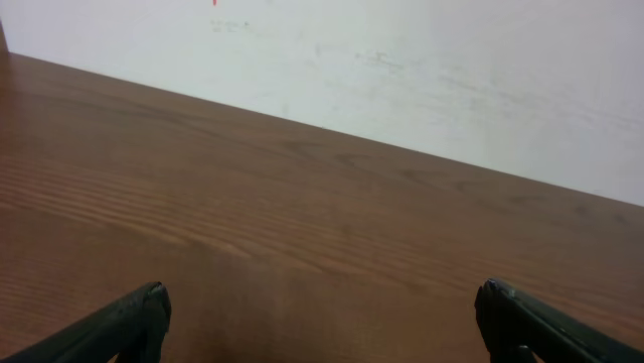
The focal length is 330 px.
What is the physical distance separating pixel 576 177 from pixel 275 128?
0.593 m

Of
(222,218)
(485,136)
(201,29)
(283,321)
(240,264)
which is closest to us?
(283,321)

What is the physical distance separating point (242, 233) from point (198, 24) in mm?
382

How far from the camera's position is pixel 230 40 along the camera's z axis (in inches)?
21.27

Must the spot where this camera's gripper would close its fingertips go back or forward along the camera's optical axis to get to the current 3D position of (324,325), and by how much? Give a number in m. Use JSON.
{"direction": "forward", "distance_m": 0.180}

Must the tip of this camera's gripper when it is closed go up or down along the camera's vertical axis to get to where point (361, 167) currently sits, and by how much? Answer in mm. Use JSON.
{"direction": "up", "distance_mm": 57}

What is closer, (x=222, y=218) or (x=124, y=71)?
(x=222, y=218)

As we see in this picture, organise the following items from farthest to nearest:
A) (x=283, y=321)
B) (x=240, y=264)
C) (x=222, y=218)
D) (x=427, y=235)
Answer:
1. (x=427, y=235)
2. (x=222, y=218)
3. (x=240, y=264)
4. (x=283, y=321)

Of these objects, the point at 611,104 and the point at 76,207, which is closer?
the point at 76,207

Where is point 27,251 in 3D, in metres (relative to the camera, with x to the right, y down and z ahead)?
(-0.243, 0.057, 0.265)

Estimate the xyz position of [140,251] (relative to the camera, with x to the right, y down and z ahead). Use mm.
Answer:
(-165, 62, 291)

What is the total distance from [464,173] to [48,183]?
23.71 inches

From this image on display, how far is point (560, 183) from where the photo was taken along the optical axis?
2.119ft

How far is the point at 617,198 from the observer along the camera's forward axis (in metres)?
0.658

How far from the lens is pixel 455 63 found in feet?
1.778

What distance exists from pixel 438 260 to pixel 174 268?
0.918 feet

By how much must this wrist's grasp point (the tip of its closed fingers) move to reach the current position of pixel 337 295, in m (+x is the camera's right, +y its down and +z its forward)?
(0.014, 0.071, 0.208)

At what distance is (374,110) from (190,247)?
403 millimetres

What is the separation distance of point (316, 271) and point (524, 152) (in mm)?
509

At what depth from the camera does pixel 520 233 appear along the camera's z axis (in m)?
0.470

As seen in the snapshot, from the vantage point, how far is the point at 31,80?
504 millimetres

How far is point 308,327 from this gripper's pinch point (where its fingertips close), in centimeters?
19.5

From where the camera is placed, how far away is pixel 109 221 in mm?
311

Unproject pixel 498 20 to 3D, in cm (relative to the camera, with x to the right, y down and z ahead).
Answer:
(27.4, -25.4, 50.9)

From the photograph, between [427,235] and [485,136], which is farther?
[485,136]

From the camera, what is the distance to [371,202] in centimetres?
44.8

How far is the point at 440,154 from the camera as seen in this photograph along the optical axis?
2.059 feet
